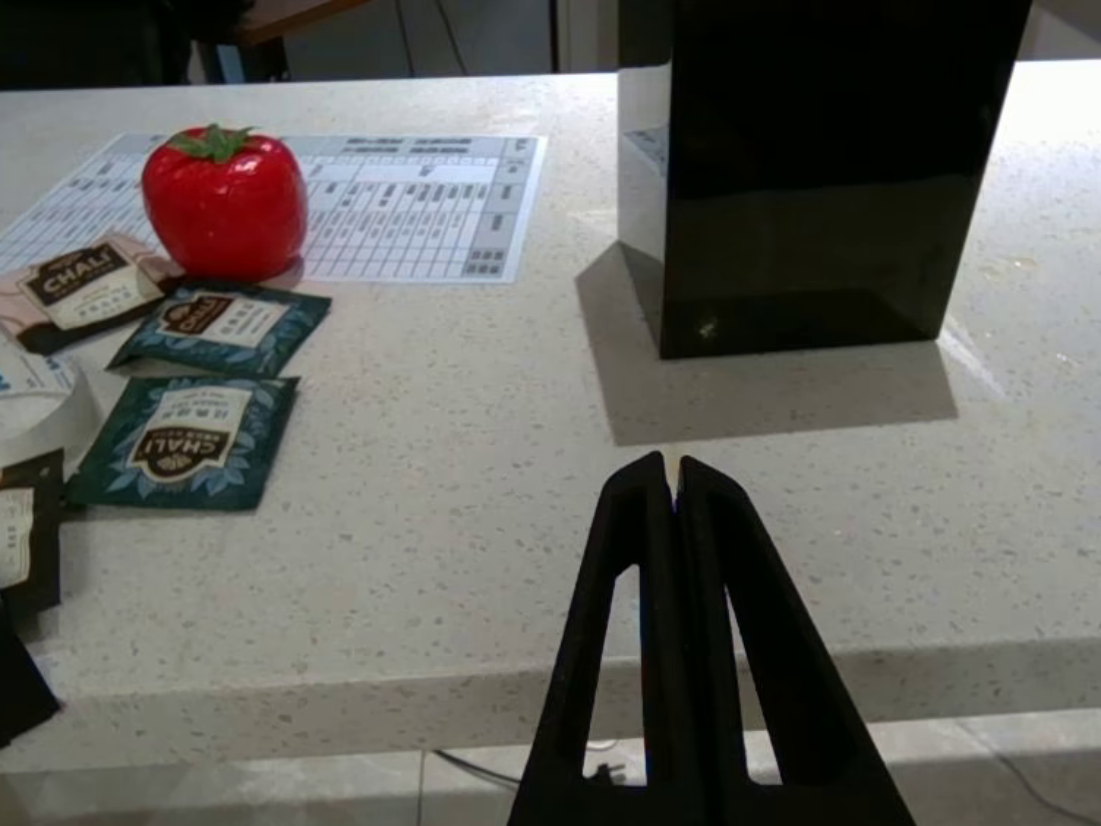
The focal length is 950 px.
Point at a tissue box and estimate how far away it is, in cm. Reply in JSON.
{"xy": [816, 161], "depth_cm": 37.9}
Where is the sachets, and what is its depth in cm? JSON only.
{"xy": [185, 441], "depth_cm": 36.8}
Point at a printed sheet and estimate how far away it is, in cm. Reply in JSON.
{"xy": [355, 205], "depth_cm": 56.7}
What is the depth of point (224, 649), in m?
0.300
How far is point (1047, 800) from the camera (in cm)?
123.8
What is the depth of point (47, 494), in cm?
34.4
